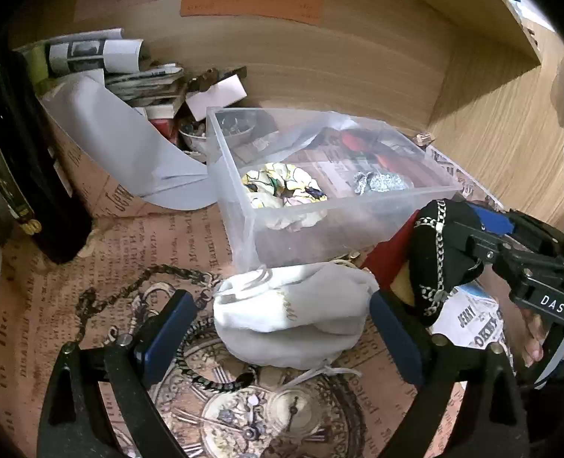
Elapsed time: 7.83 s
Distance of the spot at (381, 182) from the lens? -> 24.6 centimeters
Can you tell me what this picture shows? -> Two black gripper fingers are around a white cloth pouch on a patterned tablecloth, with a clear plastic bin of fabric items behind it and another black gripper on the right.
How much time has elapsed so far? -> So far, 7.83 seconds have elapsed.
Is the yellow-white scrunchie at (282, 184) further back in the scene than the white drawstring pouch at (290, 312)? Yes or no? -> Yes
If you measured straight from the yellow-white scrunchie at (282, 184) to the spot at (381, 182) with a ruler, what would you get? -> 11.8 centimeters
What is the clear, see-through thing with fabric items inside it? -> It is a clear plastic bin.
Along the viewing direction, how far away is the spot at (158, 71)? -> 17.5 centimeters
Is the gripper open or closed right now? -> It looks open.
